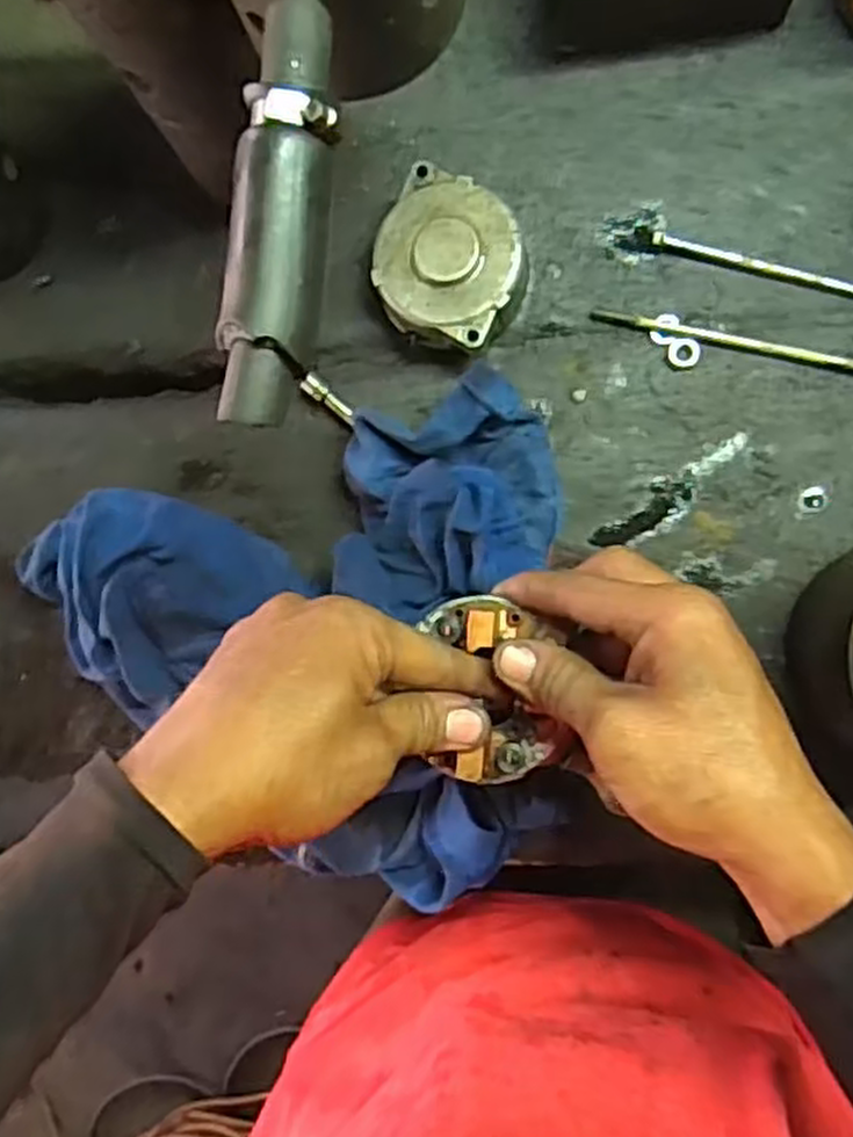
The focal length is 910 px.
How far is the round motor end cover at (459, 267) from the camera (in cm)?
48.3
